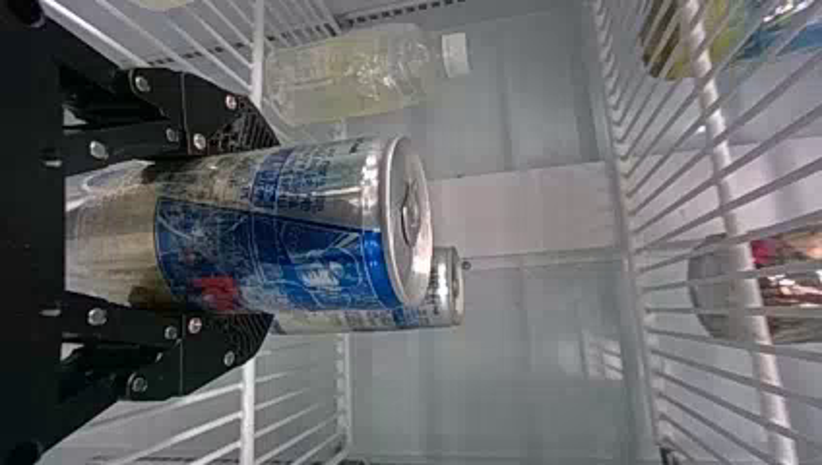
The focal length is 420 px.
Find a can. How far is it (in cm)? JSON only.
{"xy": [276, 231], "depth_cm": 11.4}
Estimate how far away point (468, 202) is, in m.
0.428
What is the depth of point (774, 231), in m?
0.173
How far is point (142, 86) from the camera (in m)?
0.112
